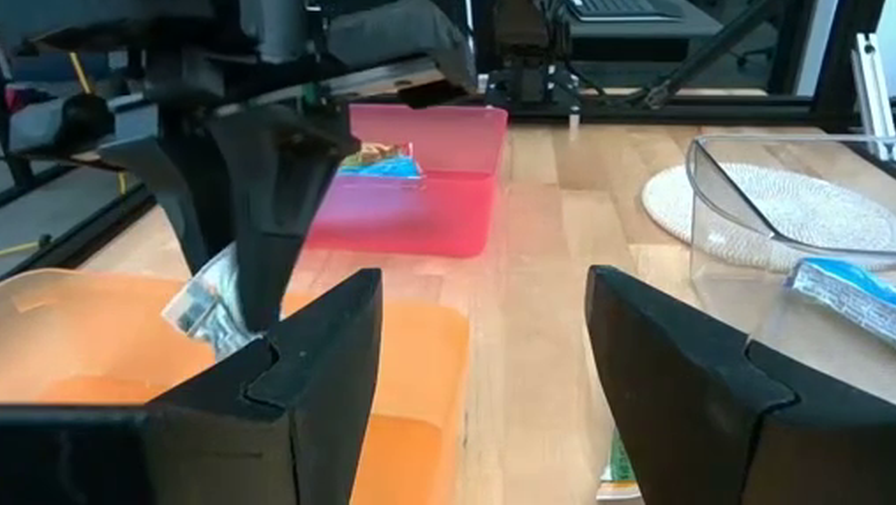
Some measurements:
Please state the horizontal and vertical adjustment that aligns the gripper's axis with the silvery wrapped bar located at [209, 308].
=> 86 mm left; 47 mm down
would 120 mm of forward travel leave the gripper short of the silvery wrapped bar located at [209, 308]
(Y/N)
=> N
